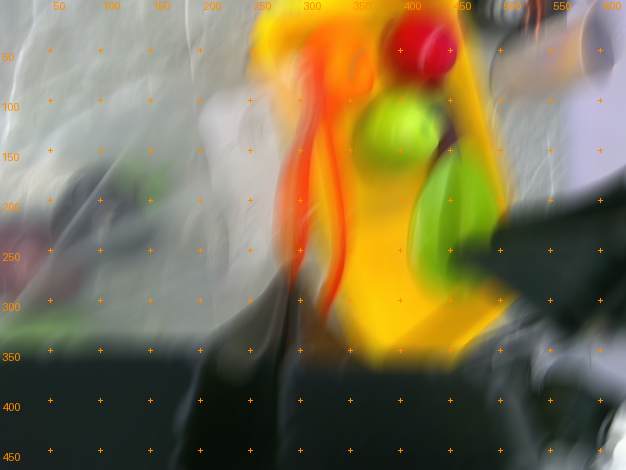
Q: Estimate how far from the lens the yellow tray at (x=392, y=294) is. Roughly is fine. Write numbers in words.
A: Forty-four centimetres.
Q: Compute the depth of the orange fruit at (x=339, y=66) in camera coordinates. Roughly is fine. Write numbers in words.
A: Thirty-four centimetres.
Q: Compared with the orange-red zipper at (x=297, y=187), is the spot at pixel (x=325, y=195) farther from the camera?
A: Yes.
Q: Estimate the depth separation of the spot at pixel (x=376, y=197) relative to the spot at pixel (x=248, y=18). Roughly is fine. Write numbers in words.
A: Eight centimetres.
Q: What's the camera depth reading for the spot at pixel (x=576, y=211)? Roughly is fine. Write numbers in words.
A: Twenty-five centimetres.
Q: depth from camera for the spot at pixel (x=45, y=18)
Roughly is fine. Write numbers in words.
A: Twenty-eight centimetres.
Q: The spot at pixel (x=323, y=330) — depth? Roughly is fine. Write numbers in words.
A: Nine centimetres.
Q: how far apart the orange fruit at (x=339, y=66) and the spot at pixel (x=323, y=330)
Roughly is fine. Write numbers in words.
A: Thirty centimetres.
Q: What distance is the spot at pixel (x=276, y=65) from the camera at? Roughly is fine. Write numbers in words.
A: Thirty centimetres.
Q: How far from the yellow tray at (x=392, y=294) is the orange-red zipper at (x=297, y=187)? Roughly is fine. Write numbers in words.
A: Thirty-three centimetres.
